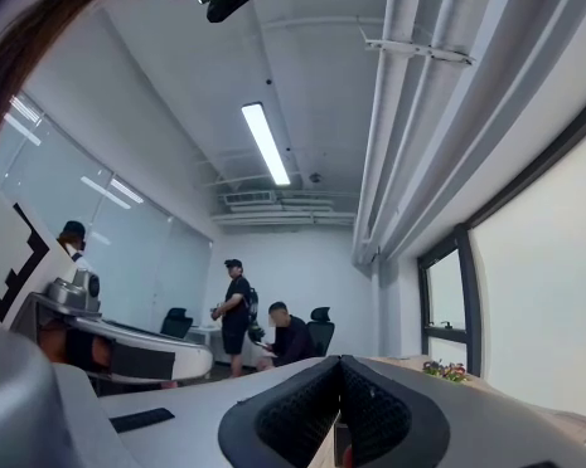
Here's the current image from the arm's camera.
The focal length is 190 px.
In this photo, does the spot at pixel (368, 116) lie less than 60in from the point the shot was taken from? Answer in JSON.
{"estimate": false}
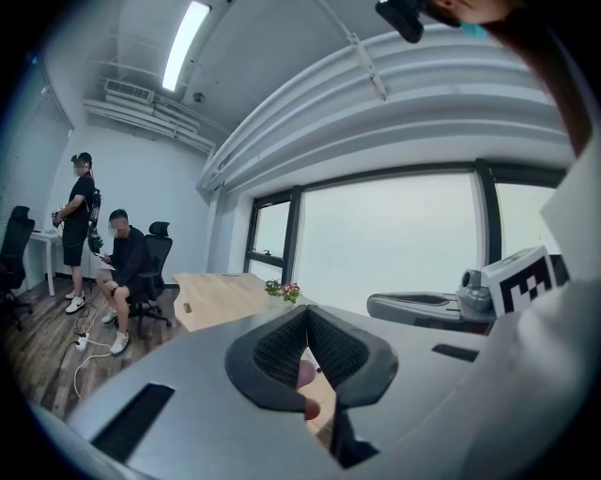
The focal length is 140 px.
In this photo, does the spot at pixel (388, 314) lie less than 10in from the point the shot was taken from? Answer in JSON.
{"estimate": true}
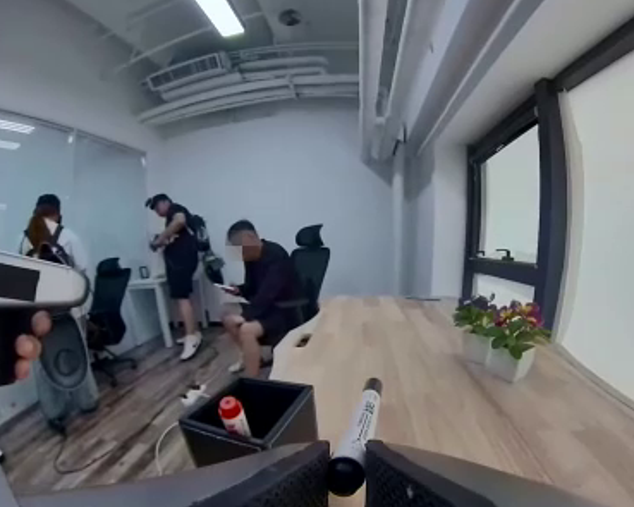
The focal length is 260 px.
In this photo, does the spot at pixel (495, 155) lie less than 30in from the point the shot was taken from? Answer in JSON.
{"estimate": false}
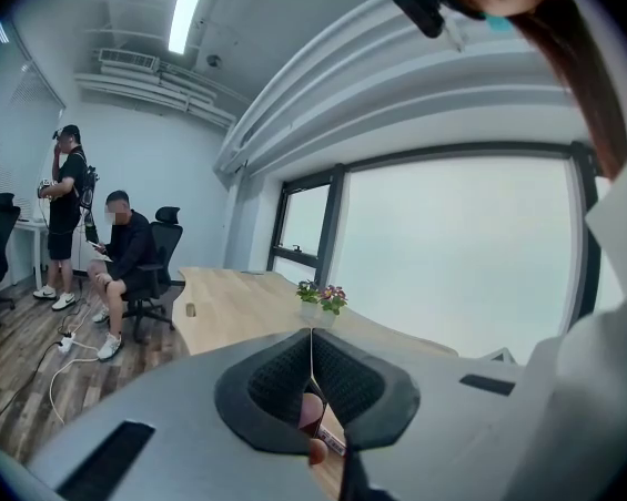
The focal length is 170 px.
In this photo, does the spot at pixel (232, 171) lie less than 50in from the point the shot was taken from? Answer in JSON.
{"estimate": false}
